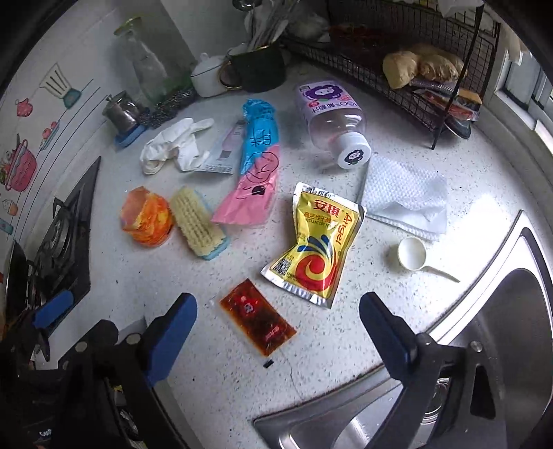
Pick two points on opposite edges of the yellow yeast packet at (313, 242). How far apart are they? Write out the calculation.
Real size ≈ 9.7 cm
Edge pixels: (293, 293), (334, 194)
Size in the image = √((334 − 293)² + (293 − 194)²) = 107 px
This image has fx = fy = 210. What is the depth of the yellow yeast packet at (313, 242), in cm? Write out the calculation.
Depth = focal length × real size ÷ size in the image = 210 × 9.7 ÷ 107 = 19.0 cm
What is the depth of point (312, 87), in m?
0.21
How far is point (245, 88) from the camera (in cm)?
30.9
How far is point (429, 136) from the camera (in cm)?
20.2
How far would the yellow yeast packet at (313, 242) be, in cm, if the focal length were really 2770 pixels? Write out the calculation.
Depth = focal length × real size ÷ size in the image = 2770 × 9.7 ÷ 107 = 251.1 cm
